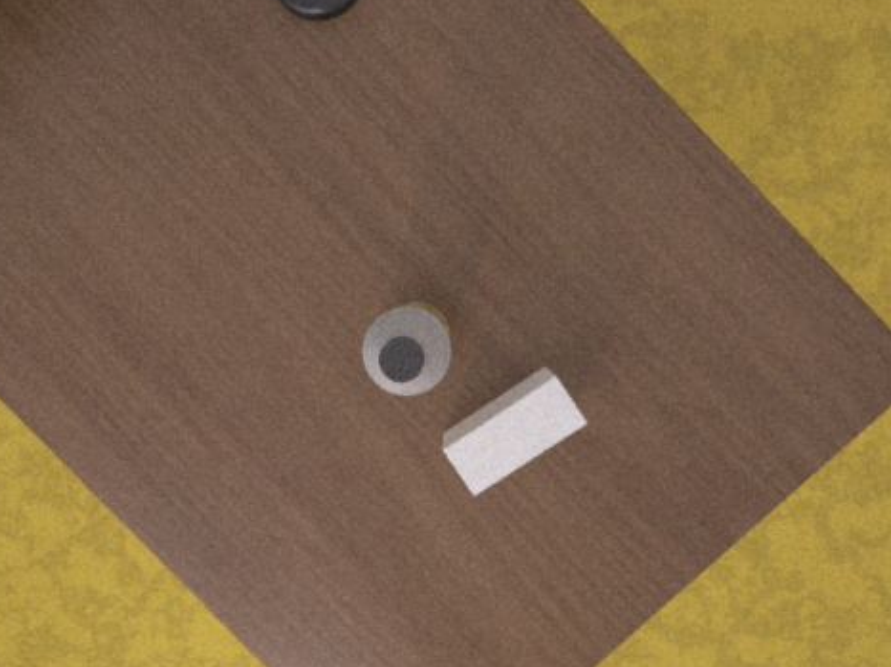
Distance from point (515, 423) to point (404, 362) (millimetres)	161
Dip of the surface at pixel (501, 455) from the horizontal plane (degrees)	0
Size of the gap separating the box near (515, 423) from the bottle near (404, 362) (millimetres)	57
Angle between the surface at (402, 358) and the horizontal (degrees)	0
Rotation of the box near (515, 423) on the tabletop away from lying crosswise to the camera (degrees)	34
